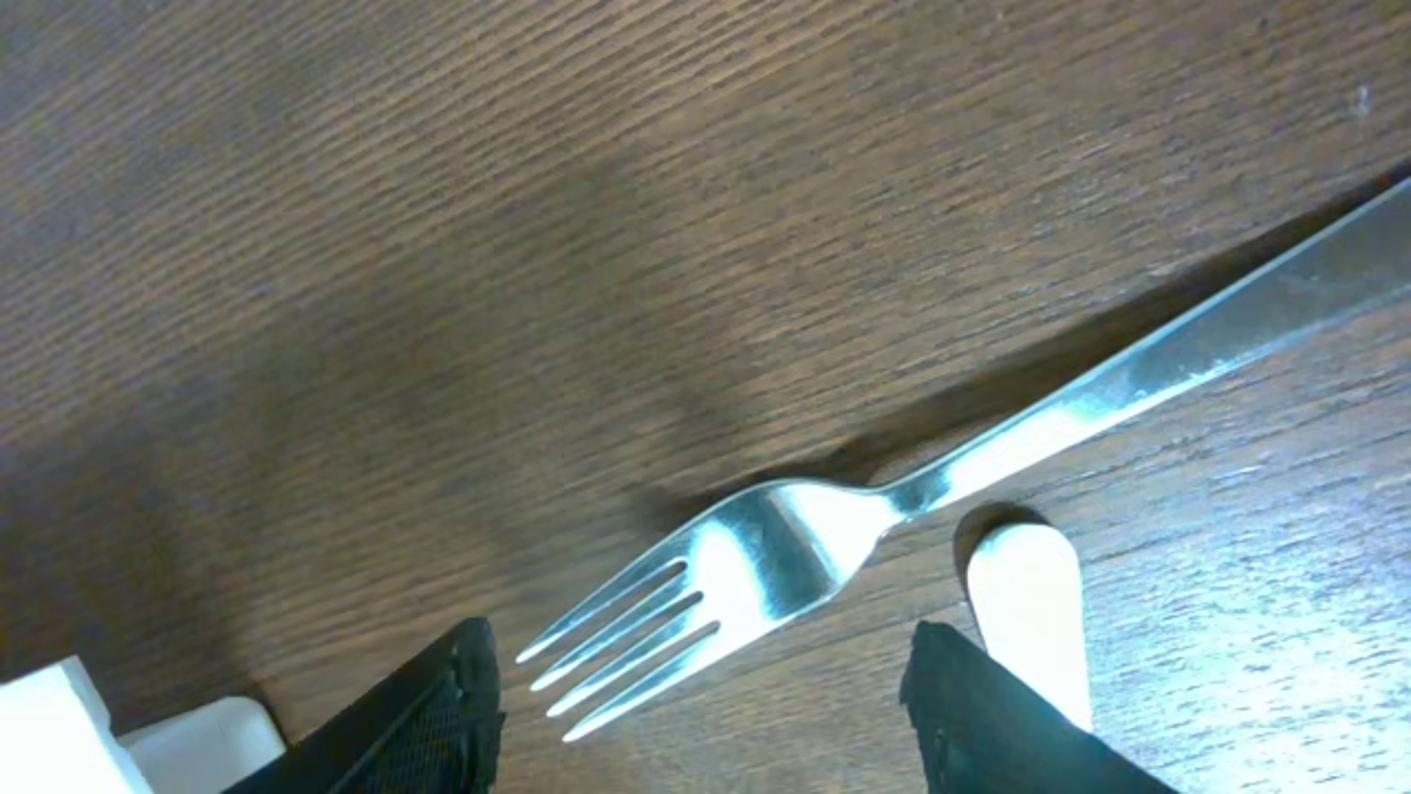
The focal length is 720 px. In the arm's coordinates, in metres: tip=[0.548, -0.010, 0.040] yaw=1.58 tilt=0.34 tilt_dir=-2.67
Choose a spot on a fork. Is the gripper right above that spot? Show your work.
Fork: at (761, 559)
Going straight down, the gripper lands at: (733, 550)
Error right in the picture ~ 0.005 m
Error up in the picture ~ -0.002 m
Picture right, in the arm's axes = (cos(yaw), sin(yaw)) = (cos(1.58), sin(1.58)) = (-0.009, 1.000)
Picture up, in the arm's axes = (-sin(yaw), cos(yaw)) = (-1.000, -0.009)
Move = error right * picture right + error up * picture up = 0.005 * (-0.009, 1.000) + (-0.002) * (-1.000, -0.009) = (0.002, 0.005) m
Target = tip + move = (0.548, -0.010) + (0.002, 0.005) = (0.550, -0.005) m
Length of the move = sqrt(0.002**2 + 0.005**2) = 0.005 m
Lined up (within 0.02 m)? 0.005 < 0.02, so yes
